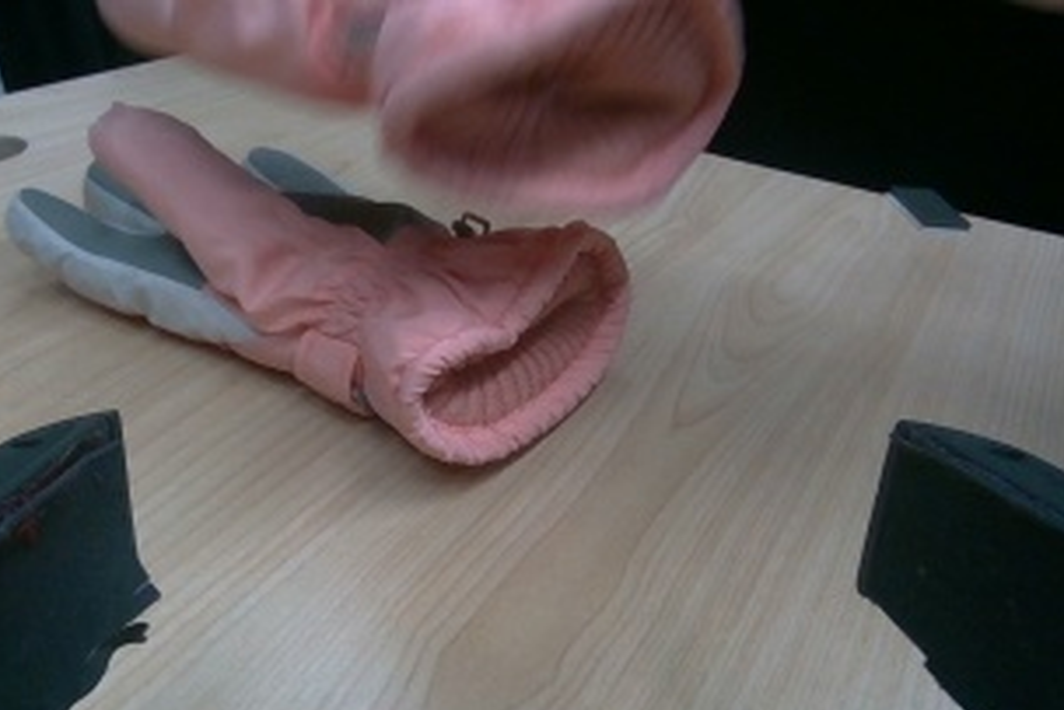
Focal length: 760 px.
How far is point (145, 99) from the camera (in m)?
0.481
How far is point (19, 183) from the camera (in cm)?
36.6
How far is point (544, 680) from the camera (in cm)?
15.9
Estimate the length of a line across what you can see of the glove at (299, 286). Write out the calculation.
Physical span ≈ 21.5 cm
Edges: (8, 211), (608, 367)
Span in the image = sqrt((608 - 8)^2 + (367 - 211)^2) = 620 px
